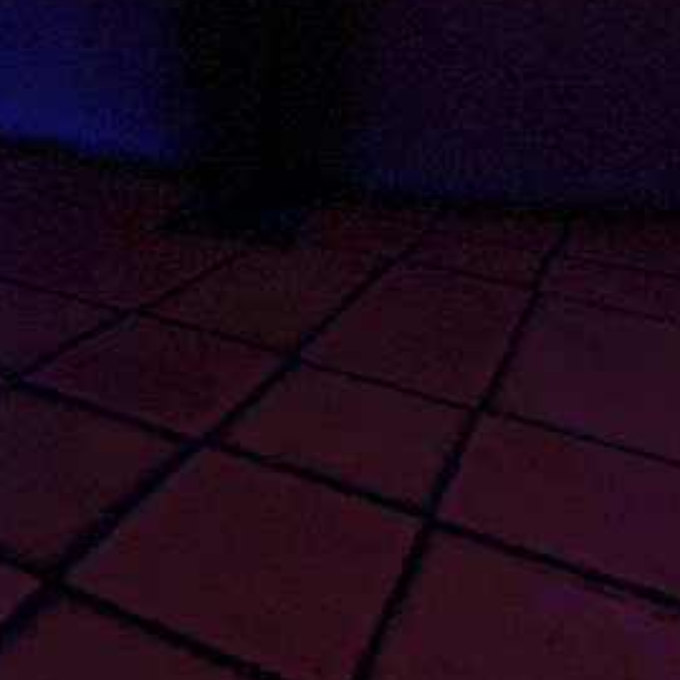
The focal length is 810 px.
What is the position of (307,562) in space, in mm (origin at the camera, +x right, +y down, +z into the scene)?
(-57, 343, 1250)

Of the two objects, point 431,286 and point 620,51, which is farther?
point 620,51

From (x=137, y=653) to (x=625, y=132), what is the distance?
2.90 meters

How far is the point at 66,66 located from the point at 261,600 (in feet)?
8.77

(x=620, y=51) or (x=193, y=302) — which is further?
(x=620, y=51)

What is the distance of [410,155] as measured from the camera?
3.21 meters

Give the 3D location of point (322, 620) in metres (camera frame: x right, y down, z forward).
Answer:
(-0.03, 0.39, 1.14)

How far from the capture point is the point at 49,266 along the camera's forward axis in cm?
223

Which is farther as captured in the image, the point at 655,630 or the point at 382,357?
the point at 382,357

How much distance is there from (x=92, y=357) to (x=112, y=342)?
0.09 metres

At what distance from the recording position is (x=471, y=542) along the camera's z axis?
1360mm

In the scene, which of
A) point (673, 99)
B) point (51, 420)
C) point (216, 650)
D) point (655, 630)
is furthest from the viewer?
point (673, 99)

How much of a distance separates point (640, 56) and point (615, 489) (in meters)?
2.08

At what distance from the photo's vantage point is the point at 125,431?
1510 millimetres

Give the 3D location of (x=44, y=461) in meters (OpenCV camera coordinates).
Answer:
(-0.53, 0.21, 1.38)

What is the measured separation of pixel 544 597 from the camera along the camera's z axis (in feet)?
4.14

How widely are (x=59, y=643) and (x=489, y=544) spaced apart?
2.28 ft

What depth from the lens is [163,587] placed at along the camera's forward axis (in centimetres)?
115

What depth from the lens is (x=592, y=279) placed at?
2737mm

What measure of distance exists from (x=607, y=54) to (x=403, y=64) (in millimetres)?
745

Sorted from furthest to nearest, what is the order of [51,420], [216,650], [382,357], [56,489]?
[382,357], [51,420], [56,489], [216,650]

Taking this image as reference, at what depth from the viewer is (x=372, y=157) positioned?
3228 mm

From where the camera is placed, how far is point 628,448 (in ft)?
5.66
